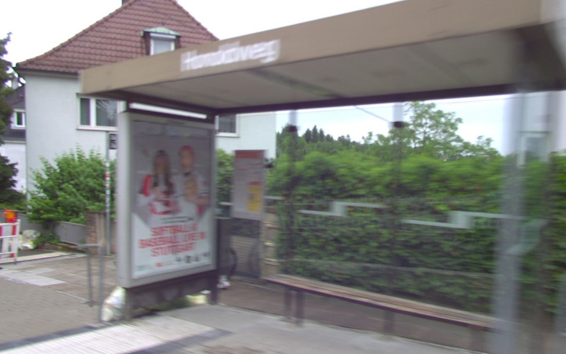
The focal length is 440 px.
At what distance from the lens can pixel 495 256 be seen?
5.61 meters

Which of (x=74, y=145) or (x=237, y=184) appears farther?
(x=74, y=145)

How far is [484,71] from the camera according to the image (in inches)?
139

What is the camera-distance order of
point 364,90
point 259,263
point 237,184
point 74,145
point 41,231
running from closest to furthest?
1. point 364,90
2. point 237,184
3. point 259,263
4. point 41,231
5. point 74,145

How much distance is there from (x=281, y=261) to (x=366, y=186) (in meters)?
2.09

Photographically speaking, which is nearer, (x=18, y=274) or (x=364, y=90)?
(x=364, y=90)

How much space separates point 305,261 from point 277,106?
300 cm

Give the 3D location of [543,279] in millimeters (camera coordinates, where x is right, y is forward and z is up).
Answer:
(3166, 5224, -1199)

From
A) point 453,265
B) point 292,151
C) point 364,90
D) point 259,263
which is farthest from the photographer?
point 259,263

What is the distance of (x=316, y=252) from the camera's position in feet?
23.2

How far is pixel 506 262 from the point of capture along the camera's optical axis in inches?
218

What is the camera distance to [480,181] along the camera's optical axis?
18.6ft

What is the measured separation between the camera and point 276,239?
7.68 meters

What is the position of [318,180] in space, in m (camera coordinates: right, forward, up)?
(0.57, 6.94, -0.06)

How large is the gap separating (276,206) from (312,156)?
11.0 feet

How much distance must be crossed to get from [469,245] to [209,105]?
12.5 feet

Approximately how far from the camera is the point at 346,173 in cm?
684

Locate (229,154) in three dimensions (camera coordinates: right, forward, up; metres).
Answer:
(-0.69, 5.66, 0.28)

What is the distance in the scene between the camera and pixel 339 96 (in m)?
4.59

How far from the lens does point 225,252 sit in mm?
5794

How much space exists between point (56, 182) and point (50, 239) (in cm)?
178

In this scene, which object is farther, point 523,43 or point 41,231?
point 41,231

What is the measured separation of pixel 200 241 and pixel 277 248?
2.36 m
